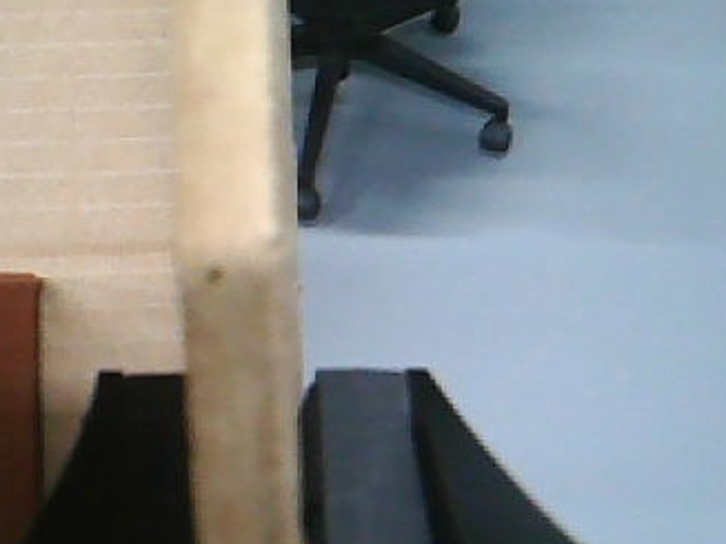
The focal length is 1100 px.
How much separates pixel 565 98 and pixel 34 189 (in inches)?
57.80

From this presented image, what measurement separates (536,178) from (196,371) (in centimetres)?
149.1

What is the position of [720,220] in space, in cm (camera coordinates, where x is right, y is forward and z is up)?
(47.0, 150.7, 7.1)

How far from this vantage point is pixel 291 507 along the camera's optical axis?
0.268 ft

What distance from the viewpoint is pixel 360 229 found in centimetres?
147.8

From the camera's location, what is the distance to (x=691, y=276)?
1447 mm

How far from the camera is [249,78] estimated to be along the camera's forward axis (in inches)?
3.29

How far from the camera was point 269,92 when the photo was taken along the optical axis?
0.084 meters

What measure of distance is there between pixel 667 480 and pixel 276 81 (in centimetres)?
125.7

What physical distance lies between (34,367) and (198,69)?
7.17 inches

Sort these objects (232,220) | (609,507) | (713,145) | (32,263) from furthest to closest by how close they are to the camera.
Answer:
(713,145) → (609,507) → (32,263) → (232,220)

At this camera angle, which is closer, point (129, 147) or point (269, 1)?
point (269, 1)

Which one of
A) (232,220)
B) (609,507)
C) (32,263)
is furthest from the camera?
(609,507)

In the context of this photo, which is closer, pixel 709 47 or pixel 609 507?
pixel 609 507

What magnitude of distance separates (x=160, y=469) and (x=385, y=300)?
1308 millimetres

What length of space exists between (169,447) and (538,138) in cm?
154.3

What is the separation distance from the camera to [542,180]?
5.056 ft

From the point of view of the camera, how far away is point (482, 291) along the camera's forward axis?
4.652 feet

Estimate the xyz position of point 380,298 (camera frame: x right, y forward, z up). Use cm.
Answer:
(2.2, 140.2, -3.3)

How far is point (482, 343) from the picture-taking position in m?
1.372

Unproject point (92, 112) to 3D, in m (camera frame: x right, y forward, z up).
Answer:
(-0.068, 0.267, 0.040)

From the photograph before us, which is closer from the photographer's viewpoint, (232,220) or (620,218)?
(232,220)

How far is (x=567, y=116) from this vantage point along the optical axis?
1.633 meters
